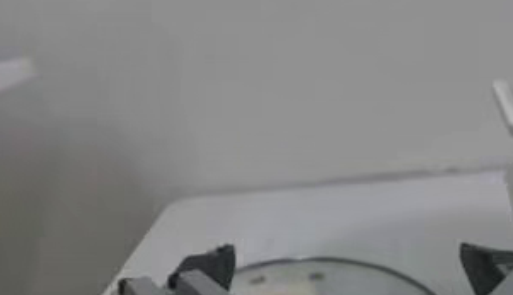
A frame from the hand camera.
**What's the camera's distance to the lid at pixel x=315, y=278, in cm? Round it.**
50

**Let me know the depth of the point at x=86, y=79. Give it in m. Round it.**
0.71

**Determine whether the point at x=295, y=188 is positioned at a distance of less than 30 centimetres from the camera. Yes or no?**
No

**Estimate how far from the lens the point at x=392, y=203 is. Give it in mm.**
611

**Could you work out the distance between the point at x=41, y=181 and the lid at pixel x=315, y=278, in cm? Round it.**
44

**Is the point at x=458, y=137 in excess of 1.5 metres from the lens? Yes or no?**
No

